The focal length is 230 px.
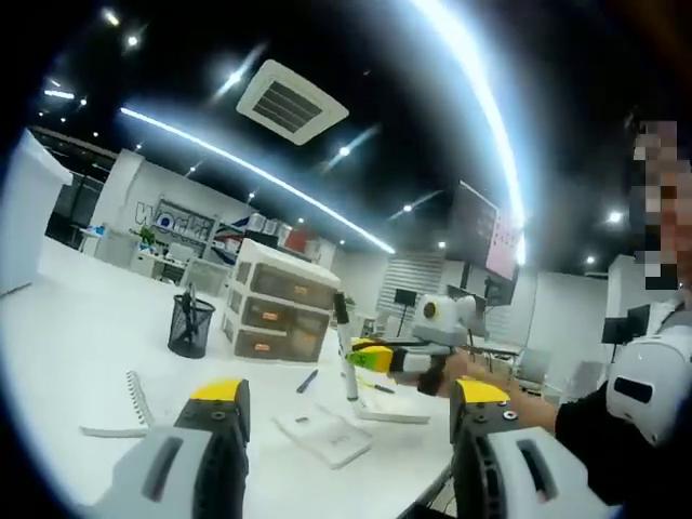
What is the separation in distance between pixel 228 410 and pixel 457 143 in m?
2.778

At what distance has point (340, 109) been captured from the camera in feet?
5.355

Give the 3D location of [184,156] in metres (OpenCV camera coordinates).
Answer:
(-3.403, -2.433, 3.270)

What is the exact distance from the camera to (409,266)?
218.77 inches

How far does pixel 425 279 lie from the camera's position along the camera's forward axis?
5257 millimetres

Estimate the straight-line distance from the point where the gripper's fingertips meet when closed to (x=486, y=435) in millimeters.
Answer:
87

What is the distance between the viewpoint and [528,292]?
368.5cm

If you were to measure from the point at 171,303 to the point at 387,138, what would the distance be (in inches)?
104.32

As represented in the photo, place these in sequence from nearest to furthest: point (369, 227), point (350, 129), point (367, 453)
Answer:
point (367, 453) < point (350, 129) < point (369, 227)

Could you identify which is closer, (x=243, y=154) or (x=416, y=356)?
(x=416, y=356)

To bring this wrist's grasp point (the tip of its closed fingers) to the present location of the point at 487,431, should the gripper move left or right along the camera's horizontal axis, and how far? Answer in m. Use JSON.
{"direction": "right", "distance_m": 0.048}

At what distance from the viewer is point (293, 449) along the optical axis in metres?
0.196

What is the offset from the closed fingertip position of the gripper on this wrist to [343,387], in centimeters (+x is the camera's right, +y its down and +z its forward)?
(-1.3, 18.8, 31.9)

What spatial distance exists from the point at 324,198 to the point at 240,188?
209.4 centimetres

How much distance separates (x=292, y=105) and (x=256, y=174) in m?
2.581

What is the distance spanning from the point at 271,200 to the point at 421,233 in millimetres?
3406

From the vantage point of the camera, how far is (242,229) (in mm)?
4867

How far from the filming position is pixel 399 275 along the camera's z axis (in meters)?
5.625

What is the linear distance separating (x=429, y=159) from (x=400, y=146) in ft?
1.322

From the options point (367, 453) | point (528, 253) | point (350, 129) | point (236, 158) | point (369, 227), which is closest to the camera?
point (367, 453)

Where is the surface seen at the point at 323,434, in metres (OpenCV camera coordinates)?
(-0.033, 0.197, 0.232)

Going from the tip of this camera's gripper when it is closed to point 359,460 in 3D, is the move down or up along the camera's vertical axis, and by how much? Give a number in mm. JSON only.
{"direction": "down", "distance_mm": 168}

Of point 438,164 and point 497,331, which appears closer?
point 438,164

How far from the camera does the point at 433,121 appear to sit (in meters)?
1.864

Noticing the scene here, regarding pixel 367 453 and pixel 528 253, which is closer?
pixel 367 453

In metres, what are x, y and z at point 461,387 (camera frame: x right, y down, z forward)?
(0.053, 0.054, 0.091)

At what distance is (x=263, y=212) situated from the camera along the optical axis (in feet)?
18.351
